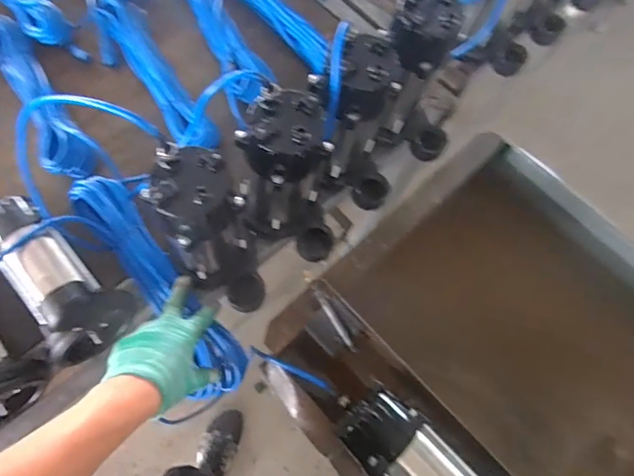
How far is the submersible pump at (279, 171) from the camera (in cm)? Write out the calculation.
Opposite edges: (279, 86), (301, 256)
Real span ≈ 22.5 cm
Span in pixels = √((301 − 279)² + (256 − 86)²) = 171 px
Focal length ≈ 430 px
Depth = focal length × real span ÷ span in pixels = 430 × 22.5 ÷ 171 = 56.6 cm
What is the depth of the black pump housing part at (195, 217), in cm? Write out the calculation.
Opposite edges: (162, 144), (257, 309)
Real span ≈ 24.5 cm
Span in pixels = √((257 − 162)² + (309 − 144)²) = 190 px
Depth = focal length × real span ÷ span in pixels = 430 × 24.5 ÷ 190 = 55.4 cm
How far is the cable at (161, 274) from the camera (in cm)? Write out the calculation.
Opposite edges: (96, 176), (227, 392)
Real span ≈ 35.2 cm
Span in pixels = √((227 − 96)² + (392 − 176)²) = 253 px
Depth = focal length × real span ÷ span in pixels = 430 × 35.2 ÷ 253 = 59.8 cm
